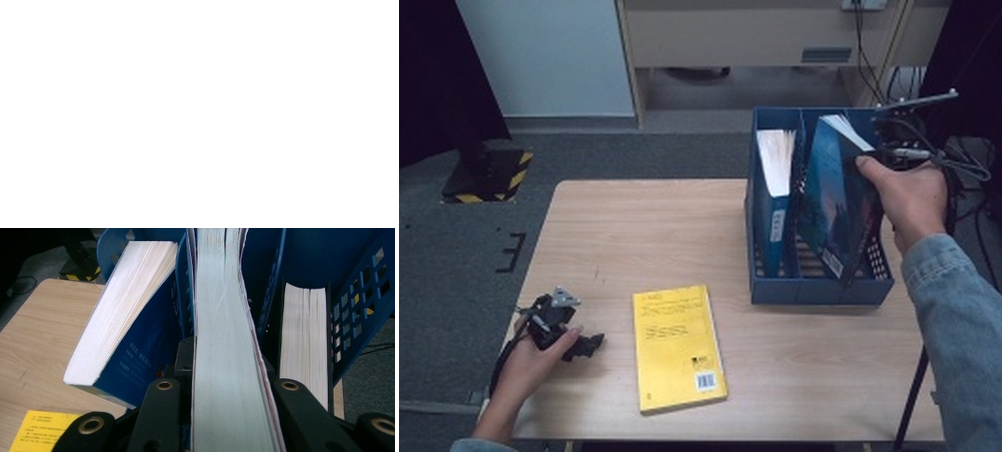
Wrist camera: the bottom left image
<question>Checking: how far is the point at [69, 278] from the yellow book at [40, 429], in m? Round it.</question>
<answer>1.48 m</answer>
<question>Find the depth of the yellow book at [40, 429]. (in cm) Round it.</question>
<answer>37 cm</answer>
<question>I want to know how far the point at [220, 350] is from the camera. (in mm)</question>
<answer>80 mm</answer>
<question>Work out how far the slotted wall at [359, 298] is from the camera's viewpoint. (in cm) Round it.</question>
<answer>19 cm</answer>
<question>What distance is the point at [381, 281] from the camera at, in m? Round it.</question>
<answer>0.16 m</answer>
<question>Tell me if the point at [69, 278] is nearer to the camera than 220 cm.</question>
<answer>yes</answer>
